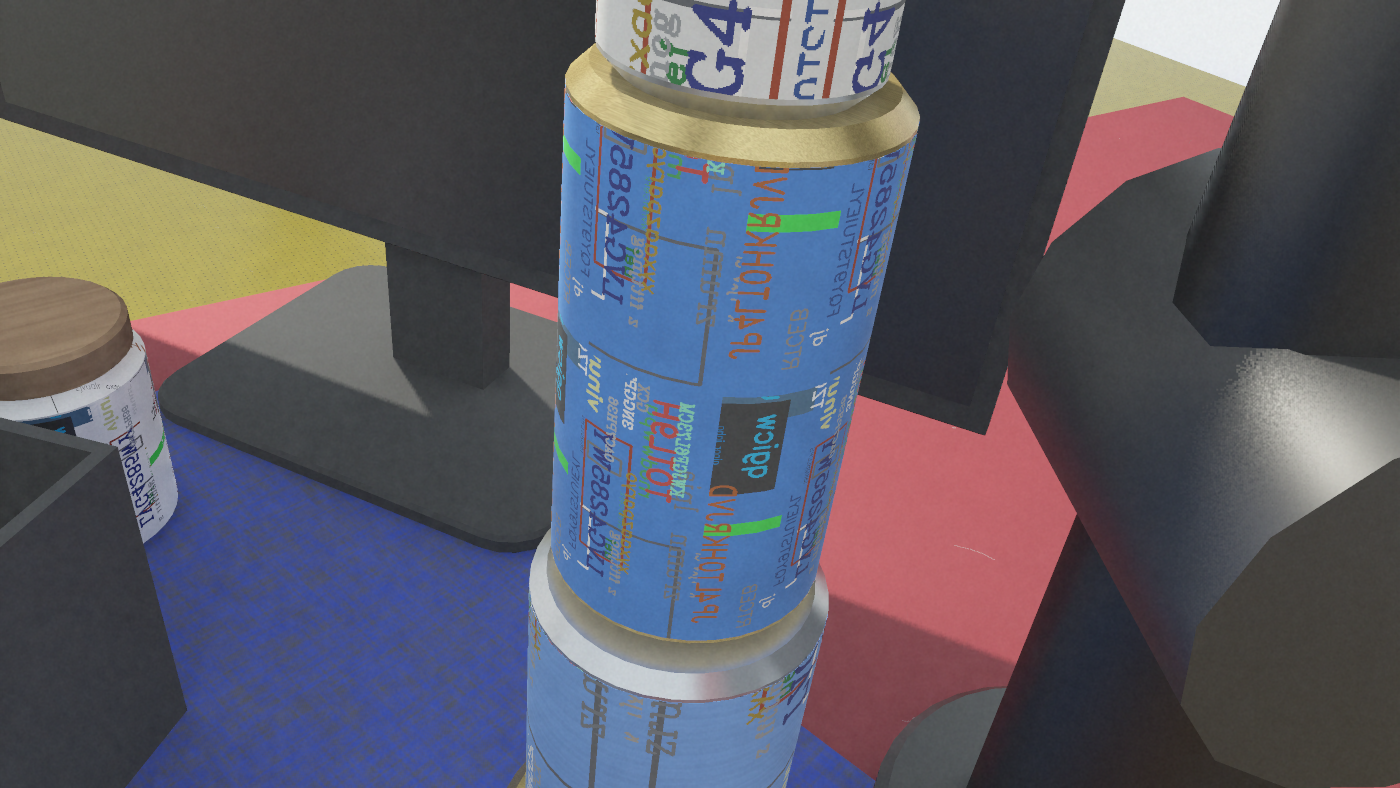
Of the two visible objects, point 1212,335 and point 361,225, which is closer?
point 1212,335

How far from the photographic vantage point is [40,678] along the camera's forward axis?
0.30 meters

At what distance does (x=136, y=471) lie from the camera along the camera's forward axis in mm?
423

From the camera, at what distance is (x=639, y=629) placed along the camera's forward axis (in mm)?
237

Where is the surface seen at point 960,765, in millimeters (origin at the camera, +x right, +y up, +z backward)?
(87, -124, -356)

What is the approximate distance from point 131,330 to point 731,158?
33.1 centimetres

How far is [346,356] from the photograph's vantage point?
55.6 cm

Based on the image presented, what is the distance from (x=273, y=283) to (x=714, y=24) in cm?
240.9

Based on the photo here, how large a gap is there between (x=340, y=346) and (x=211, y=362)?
0.205ft

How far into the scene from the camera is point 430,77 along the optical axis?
0.45m

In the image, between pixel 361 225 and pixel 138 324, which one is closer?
pixel 361 225

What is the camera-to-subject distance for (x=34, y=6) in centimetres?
52.3

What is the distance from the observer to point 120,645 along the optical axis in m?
0.34

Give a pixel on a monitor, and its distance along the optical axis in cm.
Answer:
[481,201], 47.2 cm

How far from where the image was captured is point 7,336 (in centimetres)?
38.8

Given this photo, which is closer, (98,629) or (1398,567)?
(1398,567)

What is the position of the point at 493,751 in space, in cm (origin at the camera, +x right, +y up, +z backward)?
(-7.4, -12.8, -38.3)

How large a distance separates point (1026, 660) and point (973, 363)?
0.14m
